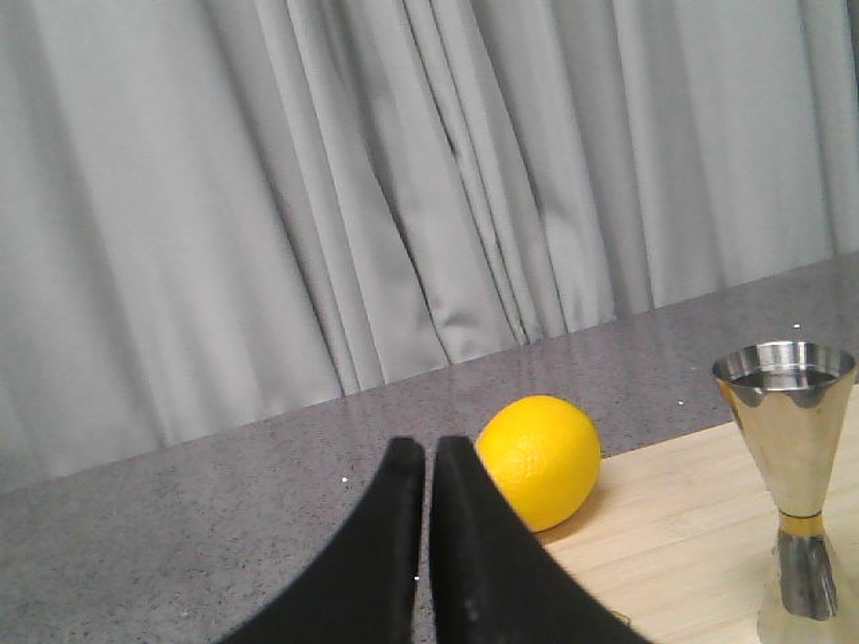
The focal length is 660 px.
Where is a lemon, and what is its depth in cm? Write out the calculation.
Location: (538, 448)
Opposite edges: (507, 405), (582, 504)
Apparent span = √((582 − 507)² + (504 − 405)²) = 124 px
Actual span ≈ 6.6 cm
Depth = focal length × actual span / apparent span = 660 × 6.6 / 124 = 35.1 cm
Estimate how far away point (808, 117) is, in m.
0.776
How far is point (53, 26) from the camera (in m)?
0.647
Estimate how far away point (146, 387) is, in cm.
70.2
